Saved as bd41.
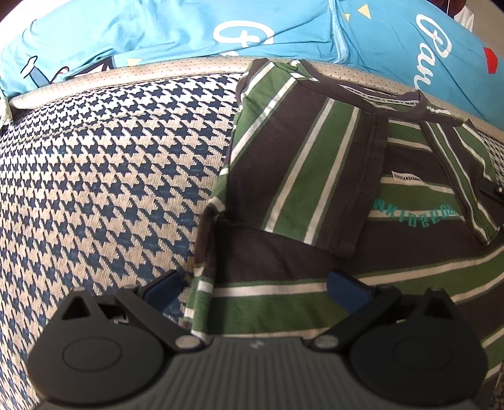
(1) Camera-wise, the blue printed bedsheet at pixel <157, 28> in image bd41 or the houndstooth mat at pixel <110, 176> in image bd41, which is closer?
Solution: The houndstooth mat
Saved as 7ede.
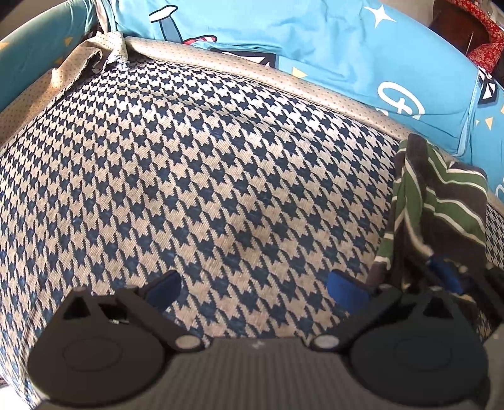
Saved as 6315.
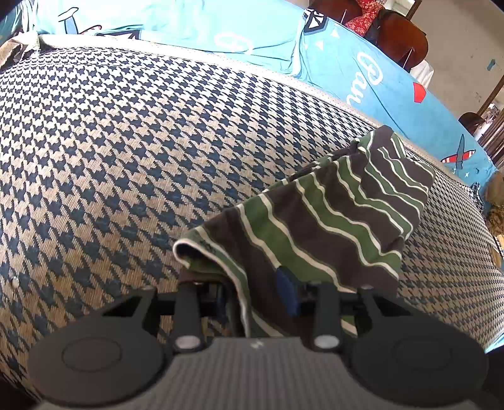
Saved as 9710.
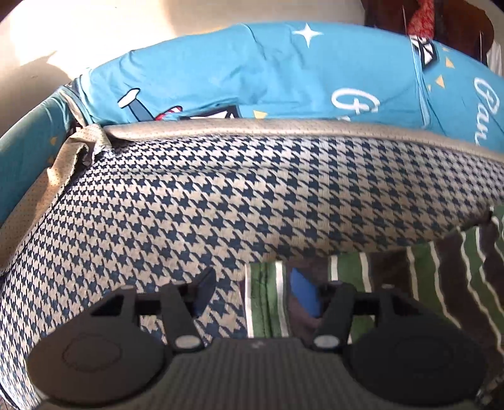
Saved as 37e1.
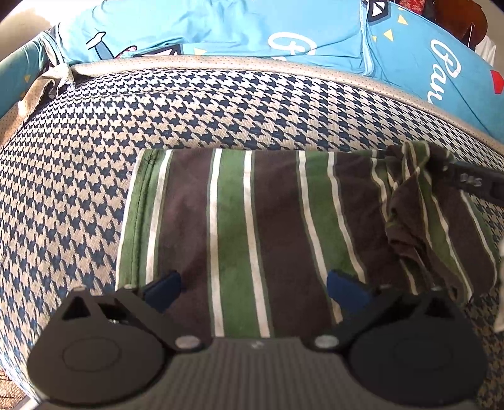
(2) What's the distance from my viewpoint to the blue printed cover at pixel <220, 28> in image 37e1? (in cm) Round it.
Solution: 30 centimetres
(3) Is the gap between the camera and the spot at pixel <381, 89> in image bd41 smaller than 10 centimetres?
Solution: No
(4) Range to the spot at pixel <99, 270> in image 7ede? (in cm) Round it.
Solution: 16 centimetres
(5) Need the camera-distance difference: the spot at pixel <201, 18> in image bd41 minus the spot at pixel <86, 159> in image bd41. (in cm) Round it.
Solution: 3 centimetres
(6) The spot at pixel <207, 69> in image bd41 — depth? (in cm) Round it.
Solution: 25 centimetres
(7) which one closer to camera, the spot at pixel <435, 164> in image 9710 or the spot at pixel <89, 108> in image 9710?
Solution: The spot at pixel <435, 164> in image 9710
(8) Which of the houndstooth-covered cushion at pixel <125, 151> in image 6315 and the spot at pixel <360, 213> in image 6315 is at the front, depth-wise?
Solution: The houndstooth-covered cushion at pixel <125, 151> in image 6315
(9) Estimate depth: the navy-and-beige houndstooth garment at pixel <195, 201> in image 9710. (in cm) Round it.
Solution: 27 centimetres
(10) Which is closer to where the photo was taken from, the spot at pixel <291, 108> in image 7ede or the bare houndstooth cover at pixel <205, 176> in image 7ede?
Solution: The bare houndstooth cover at pixel <205, 176> in image 7ede
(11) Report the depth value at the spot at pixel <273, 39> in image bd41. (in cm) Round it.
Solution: 25 centimetres
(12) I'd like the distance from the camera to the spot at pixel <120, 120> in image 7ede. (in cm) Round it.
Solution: 23 centimetres
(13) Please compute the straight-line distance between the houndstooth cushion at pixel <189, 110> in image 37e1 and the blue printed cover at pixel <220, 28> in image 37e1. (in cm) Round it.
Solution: 19 centimetres
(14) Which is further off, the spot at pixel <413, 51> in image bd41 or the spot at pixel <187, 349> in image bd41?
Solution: The spot at pixel <413, 51> in image bd41
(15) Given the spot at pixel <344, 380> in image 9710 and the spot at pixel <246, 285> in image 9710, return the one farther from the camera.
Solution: The spot at pixel <246, 285> in image 9710
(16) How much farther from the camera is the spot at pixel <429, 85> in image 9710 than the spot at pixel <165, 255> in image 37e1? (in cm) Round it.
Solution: 10 centimetres
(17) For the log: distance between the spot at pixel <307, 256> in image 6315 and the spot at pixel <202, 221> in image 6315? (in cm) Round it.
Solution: 9 centimetres
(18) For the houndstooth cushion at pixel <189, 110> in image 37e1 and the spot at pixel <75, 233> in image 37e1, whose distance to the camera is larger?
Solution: The houndstooth cushion at pixel <189, 110> in image 37e1
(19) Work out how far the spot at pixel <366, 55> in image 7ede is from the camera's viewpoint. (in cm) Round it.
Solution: 24 centimetres
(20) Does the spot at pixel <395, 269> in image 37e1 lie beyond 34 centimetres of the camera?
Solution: No
